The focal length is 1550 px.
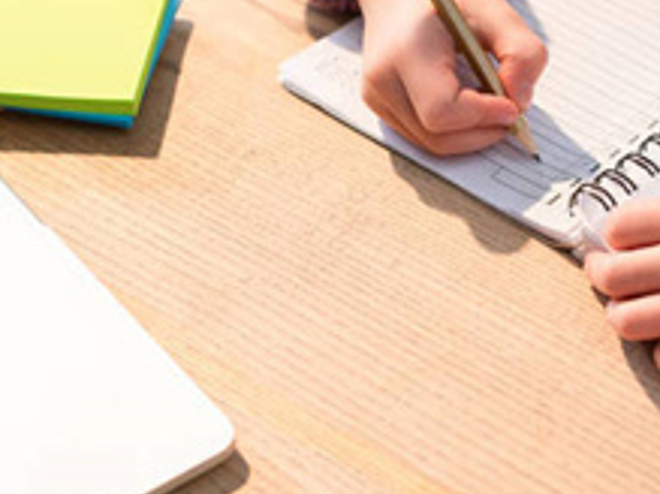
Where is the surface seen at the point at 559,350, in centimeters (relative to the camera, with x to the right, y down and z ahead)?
(9, 4, 61)

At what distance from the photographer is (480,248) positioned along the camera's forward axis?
0.65m

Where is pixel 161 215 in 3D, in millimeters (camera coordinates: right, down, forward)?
(-71, -13, 671)

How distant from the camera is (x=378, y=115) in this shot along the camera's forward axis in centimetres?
70

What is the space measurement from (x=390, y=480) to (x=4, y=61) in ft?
0.89

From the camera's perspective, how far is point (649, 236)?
24.5 inches

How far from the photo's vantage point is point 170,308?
638 mm

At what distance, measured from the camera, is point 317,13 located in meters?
0.76

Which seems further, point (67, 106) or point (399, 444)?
point (67, 106)

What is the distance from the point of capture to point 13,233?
2.12 feet

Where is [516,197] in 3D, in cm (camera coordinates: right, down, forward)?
(8, -2, 66)

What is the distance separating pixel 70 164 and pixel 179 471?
0.60 ft

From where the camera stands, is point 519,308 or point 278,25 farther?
point 278,25

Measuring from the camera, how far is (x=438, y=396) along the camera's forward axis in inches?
23.5

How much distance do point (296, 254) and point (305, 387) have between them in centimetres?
7

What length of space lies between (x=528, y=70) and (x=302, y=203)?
0.12 meters

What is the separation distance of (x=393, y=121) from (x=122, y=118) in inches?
4.7

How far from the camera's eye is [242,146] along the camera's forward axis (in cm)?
70

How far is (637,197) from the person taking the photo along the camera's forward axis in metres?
0.65

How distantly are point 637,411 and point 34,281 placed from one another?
242 mm
